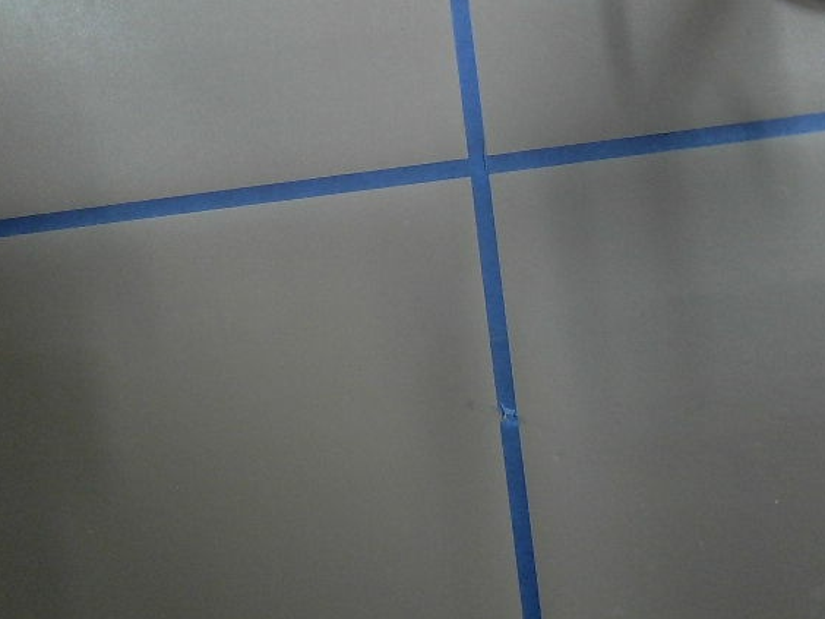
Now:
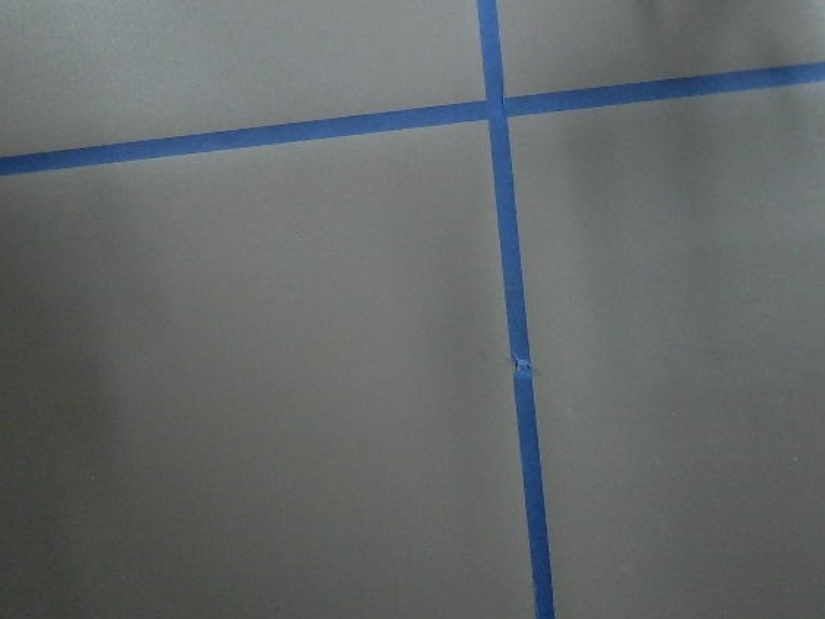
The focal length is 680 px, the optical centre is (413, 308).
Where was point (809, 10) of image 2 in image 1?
[778, 67]
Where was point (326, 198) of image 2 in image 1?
[315, 254]
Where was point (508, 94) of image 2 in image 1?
[489, 152]
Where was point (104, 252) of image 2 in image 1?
[100, 310]
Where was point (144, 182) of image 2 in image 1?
[138, 241]
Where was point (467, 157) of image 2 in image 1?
[451, 213]
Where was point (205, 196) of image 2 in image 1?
[198, 254]
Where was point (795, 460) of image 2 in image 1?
[776, 502]
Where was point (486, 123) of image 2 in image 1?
[469, 180]
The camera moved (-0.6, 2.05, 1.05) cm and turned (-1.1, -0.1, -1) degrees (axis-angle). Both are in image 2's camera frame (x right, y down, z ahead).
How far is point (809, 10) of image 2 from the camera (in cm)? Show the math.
Same point in image 1: (778, 67)
Lens distortion: small
Without the rotation = (778, 67) rotated by (1.1, 0.1, 1) degrees = (786, 58)
Disparity in y = 58 - 10 = 48 px
Pixels from centre = 58 - 308 = -250 px
Depth = (focal length * move down - pixels from centre * move ahead) / disparity = (680 * 2.05 - (-250) * 1.05) / 48 = (1394 - (-262.5)) / 48 = 1656.5 / 48 = 34.5 cm
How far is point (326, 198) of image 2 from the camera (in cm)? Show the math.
Same point in image 1: (315, 254)
Lens distortion: small
Without the rotation = (315, 254) rotated by (1.1, 0.1, 1) degrees = (317, 239)
Disparity in y = 239 - 198 = 41 px
Pixels from centre = 239 - 308 = -69 px
Depth = (focal length * move down - pixels from centre * move ahead) / disparity = (680 * 2.05 - (-69) * 1.05) / 41 = (1394 - (-72.45)) / 41 = 1466.45 / 41 = 35.8 cm
